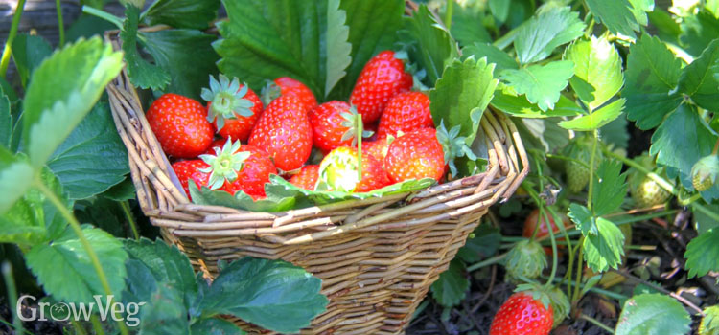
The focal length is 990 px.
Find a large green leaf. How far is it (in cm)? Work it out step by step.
Position in the image: (65, 94)
Opposite edges: (27, 152), (102, 41)
Size in the image = √((102 − 27)² + (152 − 41)²) = 134 px
Real size ≈ 5.3 cm
Depth = focal length × real size / size in the image = 990 × 5.3 / 134 = 39.2 cm
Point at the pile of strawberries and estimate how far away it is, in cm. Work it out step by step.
Position in the image: (302, 131)
Opposite edges: (158, 137), (434, 131)
Size in the image = √((434 − 158)² + (137 − 131)²) = 276 px
Real size ≈ 14.9 cm
Depth = focal length × real size / size in the image = 990 × 14.9 / 276 = 53.4 cm
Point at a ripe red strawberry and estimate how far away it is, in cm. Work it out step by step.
Position in the image: (284, 133)
Opposite edges: (280, 97), (289, 169)
Size in the image = √((289 − 280)² + (169 − 97)²) = 73 px
Real size ≈ 4.0 cm
Depth = focal length × real size / size in the image = 990 × 4.0 / 73 = 54.2 cm
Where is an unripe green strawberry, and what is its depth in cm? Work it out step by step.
Position in the image: (576, 167)
Opposite edges: (574, 192), (584, 136)
Size in the image = √((584 − 574)² + (192 − 136)²) = 57 px
Real size ≈ 3.6 cm
Depth = focal length × real size / size in the image = 990 × 3.6 / 57 = 62.5 cm
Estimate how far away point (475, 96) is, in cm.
51.6
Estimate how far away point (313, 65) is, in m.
0.60
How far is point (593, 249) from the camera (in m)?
0.52
